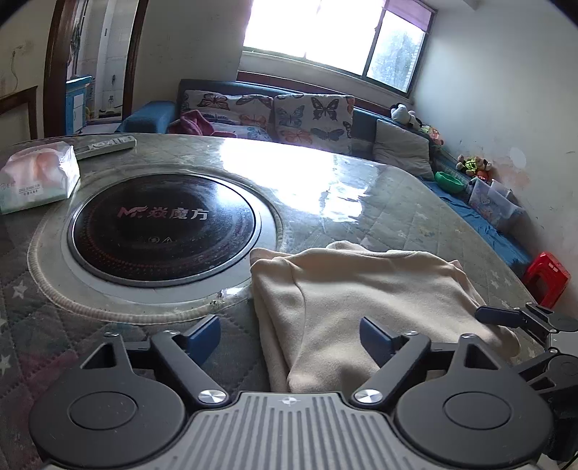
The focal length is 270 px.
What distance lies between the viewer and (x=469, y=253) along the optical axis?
405mm

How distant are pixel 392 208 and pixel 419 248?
123mm

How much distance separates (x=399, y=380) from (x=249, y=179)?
390 millimetres

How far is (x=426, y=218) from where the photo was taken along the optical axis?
1.551 feet

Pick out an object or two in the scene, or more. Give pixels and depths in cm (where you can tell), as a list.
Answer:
- red stool (547,276)
- table (397,202): 49.3 cm
- cream garment (361,289): 22.3 cm
- round black cooktop (163,228): 27.4 cm
- remote (104,145): 38.3 cm
- tissue pack (36,176)

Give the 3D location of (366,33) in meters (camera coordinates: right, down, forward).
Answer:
(0.827, -2.352, 2.035)

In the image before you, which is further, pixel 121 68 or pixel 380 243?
pixel 121 68

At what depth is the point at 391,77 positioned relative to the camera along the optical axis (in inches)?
95.69

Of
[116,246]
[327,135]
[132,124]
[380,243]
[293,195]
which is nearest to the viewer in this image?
[116,246]

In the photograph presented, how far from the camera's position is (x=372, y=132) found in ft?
6.470

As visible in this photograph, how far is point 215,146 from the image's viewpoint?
0.497 m

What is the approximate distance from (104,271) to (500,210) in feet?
7.144

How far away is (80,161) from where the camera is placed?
345 millimetres

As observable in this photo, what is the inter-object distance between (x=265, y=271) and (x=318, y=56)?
282.5 centimetres

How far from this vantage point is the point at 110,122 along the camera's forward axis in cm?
229.0

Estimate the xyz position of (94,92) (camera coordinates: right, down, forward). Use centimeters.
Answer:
(-251.1, -208.7, 227.5)

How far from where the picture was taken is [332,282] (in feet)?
0.792

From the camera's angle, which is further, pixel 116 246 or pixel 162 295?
pixel 116 246
